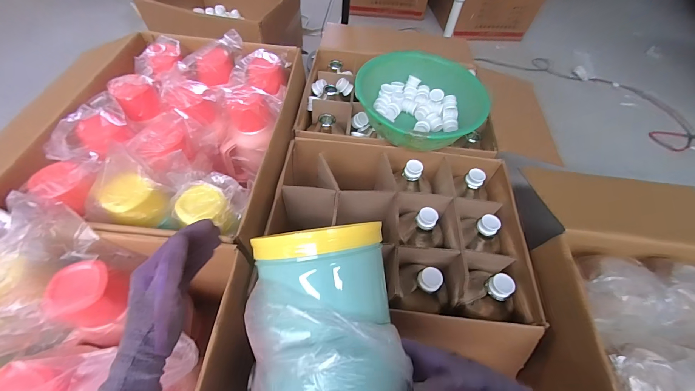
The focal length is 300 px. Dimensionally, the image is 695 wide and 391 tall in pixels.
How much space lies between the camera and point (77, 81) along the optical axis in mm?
937

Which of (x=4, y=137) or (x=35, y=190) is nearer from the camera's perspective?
(x=35, y=190)

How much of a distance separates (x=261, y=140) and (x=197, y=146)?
6.82 inches

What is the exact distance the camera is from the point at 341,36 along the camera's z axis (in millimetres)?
1237

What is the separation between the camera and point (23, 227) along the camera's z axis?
48.3 centimetres

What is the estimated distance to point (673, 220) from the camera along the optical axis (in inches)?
34.29

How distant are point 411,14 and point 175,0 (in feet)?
4.731

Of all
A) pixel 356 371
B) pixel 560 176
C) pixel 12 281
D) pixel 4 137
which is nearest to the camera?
pixel 356 371

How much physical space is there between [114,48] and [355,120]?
0.805 m

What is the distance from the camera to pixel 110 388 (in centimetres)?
27.2

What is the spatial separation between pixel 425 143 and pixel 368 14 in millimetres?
1682

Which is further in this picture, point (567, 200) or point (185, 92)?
point (567, 200)

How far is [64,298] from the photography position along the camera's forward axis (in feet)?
1.709

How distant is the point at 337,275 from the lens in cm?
33.7

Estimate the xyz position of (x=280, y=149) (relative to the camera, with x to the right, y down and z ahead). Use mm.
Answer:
(-173, -118, 778)

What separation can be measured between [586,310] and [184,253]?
641mm

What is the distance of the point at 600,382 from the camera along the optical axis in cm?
48.7

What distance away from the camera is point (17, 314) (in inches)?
17.21

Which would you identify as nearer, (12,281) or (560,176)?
(12,281)

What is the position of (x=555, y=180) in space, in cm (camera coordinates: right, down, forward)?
(87.8, -6.5, 127.8)

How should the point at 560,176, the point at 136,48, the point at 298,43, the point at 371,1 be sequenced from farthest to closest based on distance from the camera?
the point at 371,1
the point at 298,43
the point at 560,176
the point at 136,48

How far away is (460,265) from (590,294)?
0.227 m

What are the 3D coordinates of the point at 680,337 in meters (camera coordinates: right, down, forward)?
(0.637, 0.272, 0.577)
